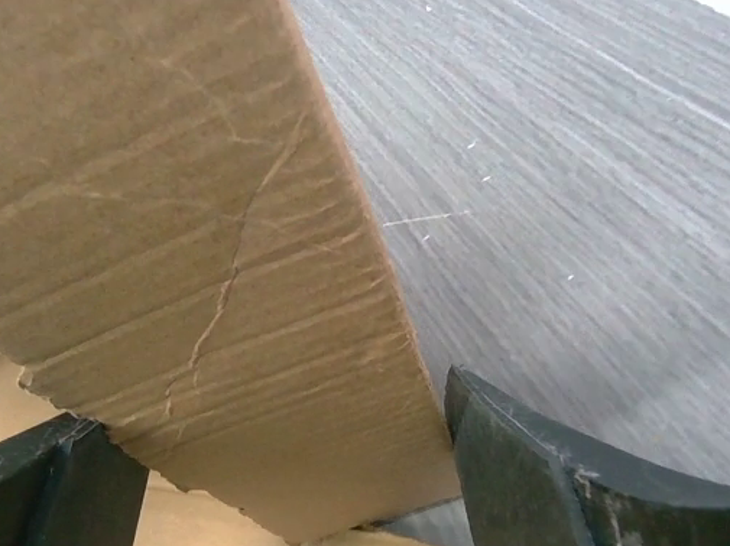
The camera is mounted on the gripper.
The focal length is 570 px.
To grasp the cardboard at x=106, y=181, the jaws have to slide left.
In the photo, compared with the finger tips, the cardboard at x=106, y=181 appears higher.
